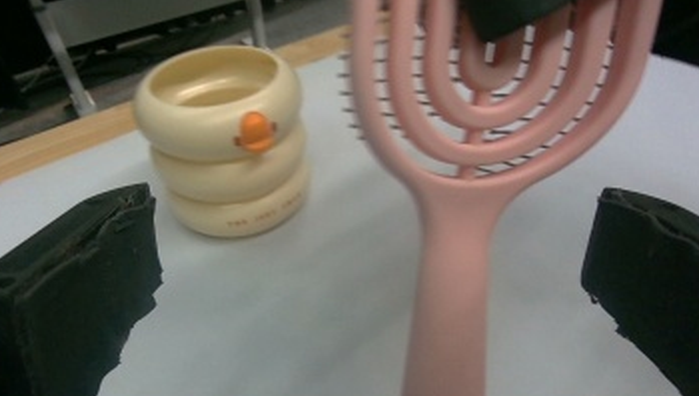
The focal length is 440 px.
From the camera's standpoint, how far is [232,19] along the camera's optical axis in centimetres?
208.8

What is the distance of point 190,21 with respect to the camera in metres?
1.980

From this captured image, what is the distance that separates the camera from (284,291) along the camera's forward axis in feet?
0.865

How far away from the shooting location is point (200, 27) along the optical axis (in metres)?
2.018

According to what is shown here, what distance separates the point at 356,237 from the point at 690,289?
230 mm

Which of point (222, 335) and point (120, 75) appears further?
point (120, 75)

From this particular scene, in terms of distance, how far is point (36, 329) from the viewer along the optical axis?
5.5cm

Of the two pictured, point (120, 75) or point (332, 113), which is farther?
point (120, 75)

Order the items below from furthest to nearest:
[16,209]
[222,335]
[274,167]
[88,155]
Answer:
[88,155], [16,209], [274,167], [222,335]

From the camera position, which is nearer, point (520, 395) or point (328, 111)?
point (520, 395)

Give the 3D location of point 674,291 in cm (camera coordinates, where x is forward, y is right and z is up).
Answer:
(7.4, 5.3, -1.5)

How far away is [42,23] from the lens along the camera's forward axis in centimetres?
132.3

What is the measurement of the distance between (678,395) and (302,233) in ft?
0.725

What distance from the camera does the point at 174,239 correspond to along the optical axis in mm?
294

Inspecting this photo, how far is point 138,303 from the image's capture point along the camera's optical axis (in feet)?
0.256

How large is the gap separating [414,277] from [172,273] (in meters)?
0.153

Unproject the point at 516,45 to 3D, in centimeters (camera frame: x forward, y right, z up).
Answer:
(10.0, 3.8, 3.5)

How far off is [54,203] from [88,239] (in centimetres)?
31.3

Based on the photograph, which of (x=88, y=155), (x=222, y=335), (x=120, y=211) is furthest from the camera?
(x=88, y=155)

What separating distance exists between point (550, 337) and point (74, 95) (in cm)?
168.5

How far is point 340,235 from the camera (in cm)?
29.8

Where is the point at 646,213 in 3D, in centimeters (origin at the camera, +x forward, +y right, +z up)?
(7.9, 5.2, -0.3)

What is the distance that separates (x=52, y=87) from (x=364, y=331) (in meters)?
1.860
